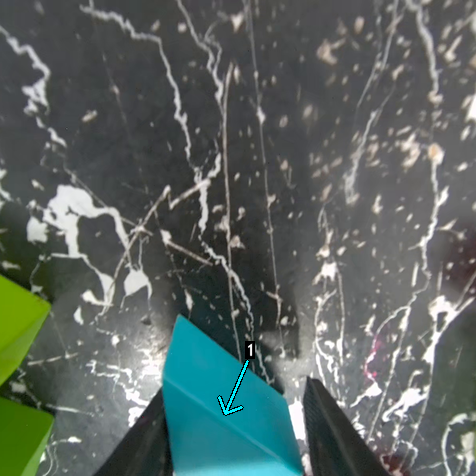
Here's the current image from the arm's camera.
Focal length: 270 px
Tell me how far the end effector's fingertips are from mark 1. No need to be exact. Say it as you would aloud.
two centimetres

